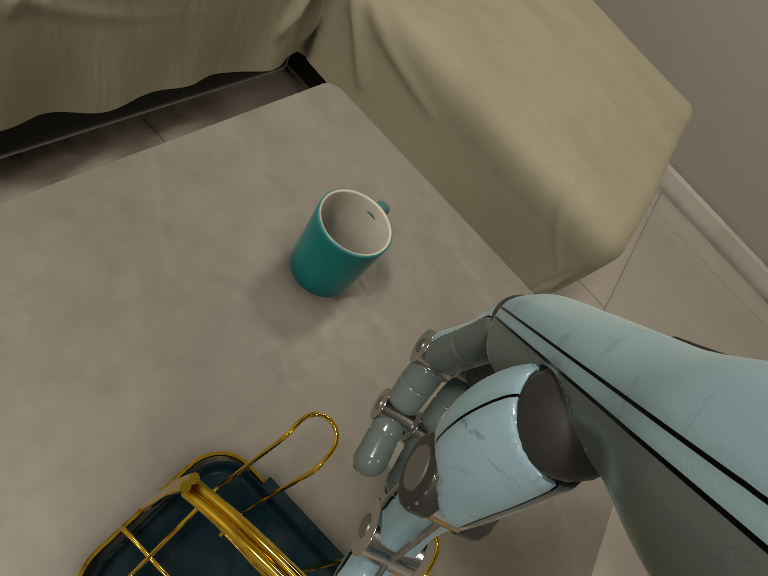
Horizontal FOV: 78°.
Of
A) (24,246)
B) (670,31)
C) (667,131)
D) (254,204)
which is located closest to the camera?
(24,246)

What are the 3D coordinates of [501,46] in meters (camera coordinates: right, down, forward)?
(0.267, -0.548, 1.075)

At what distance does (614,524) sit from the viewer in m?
1.155

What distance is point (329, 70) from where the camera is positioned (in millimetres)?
1142

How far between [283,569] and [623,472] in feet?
0.588

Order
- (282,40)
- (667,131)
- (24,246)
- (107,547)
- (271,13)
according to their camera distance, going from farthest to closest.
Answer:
(667,131) → (282,40) → (271,13) → (24,246) → (107,547)

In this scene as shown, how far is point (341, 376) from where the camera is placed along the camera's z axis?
48.4 centimetres

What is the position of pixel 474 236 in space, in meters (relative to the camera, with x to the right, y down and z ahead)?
(0.131, -0.075, 0.686)

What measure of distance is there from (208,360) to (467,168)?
79.0 cm

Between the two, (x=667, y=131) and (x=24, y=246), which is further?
(x=667, y=131)

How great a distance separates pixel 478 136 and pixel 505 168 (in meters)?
0.087

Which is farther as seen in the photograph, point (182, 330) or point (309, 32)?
point (309, 32)

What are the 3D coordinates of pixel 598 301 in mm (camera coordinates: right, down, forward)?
(703, 44, 1552)

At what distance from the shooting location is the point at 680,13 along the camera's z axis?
5.984 ft

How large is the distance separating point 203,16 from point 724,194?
2171mm

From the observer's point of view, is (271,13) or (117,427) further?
(271,13)

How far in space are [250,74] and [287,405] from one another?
988 millimetres

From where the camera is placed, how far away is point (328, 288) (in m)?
0.495

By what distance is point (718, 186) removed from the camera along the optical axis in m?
2.051

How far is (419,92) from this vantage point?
3.324 feet

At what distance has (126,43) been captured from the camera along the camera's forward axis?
0.756 metres

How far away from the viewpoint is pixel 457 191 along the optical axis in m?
1.116

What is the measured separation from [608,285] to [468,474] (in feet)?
5.523
